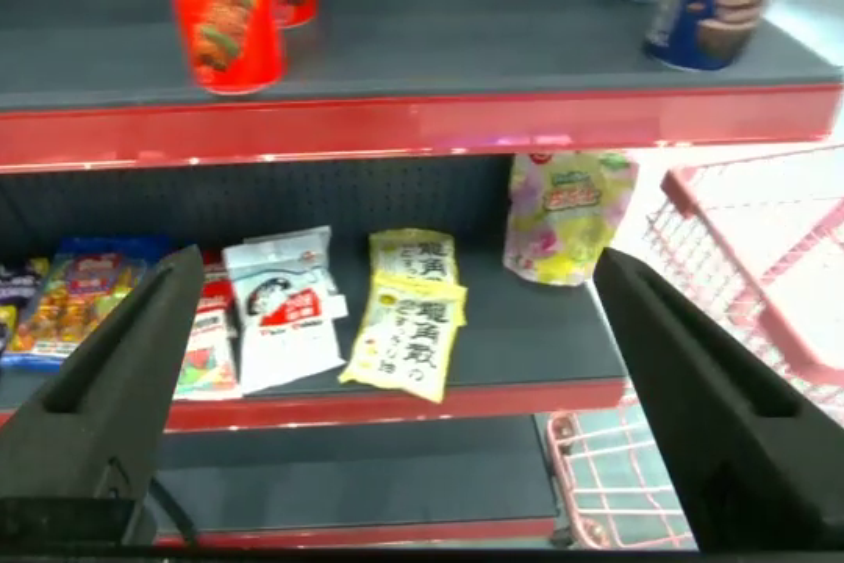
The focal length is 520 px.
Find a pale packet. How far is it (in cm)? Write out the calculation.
Position in the image: (566, 211)
Endpoints: (508, 213), (621, 221)
Span in the image = sqrt((621 - 508)^2 + (221 - 213)^2) = 113 px
Real span ≈ 15.8 cm
Depth = focal length * real span / span in the image = 520 * 15.8 / 113 = 72.7 cm
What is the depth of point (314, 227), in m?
0.843
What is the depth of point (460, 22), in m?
0.445
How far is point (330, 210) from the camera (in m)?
0.825
